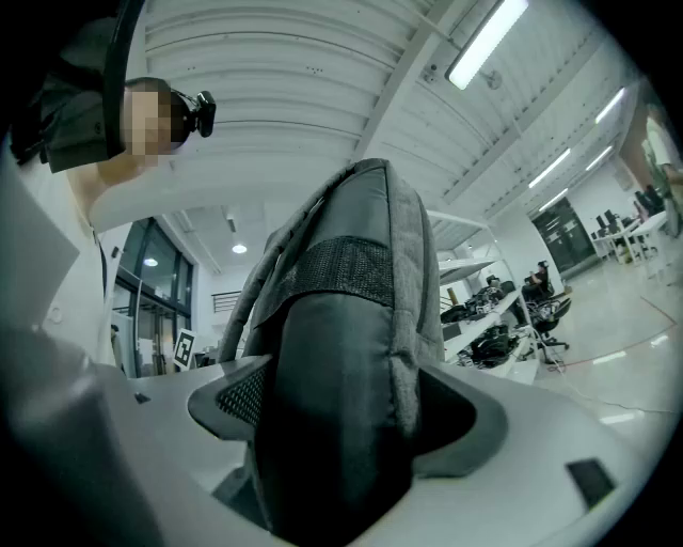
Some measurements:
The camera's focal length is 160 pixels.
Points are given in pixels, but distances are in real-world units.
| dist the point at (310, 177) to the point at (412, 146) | 1074mm. |
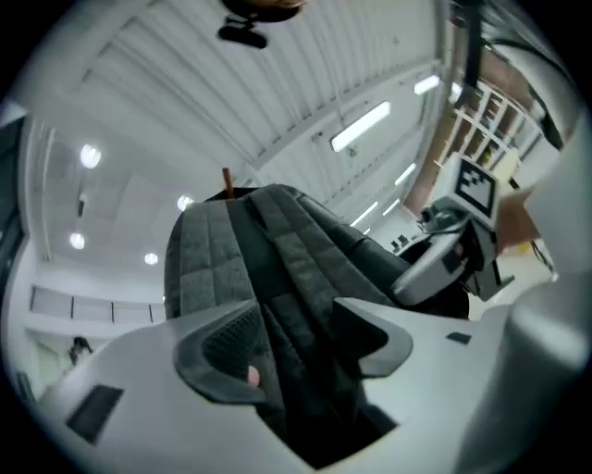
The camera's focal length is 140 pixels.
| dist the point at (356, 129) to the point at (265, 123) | 944mm. |
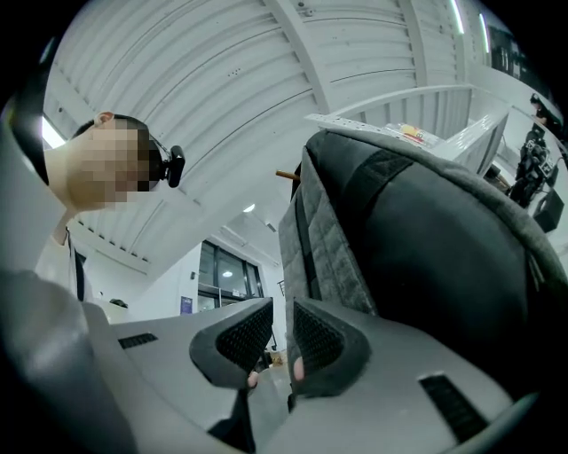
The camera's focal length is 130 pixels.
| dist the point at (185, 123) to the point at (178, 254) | 1929mm. |
